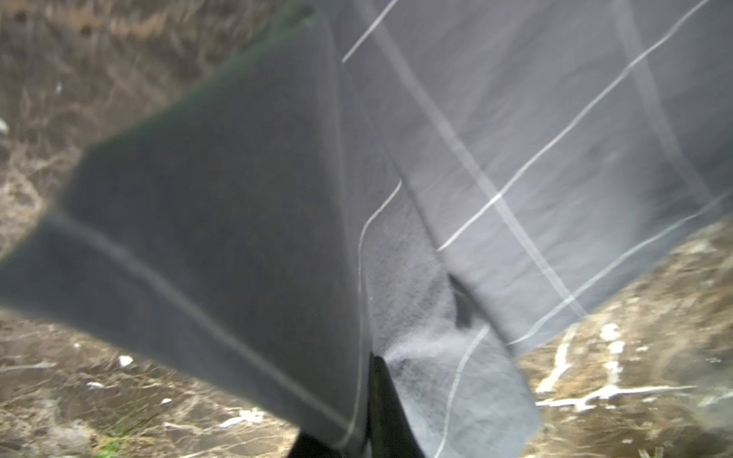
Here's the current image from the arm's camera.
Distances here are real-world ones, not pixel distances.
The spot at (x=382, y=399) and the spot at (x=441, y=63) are 4.8 in apart.
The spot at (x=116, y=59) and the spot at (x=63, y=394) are 7.2 in apart.
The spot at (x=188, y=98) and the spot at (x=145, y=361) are 5.7 in apart.
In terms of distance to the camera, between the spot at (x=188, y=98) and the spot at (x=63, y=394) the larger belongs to the spot at (x=63, y=394).
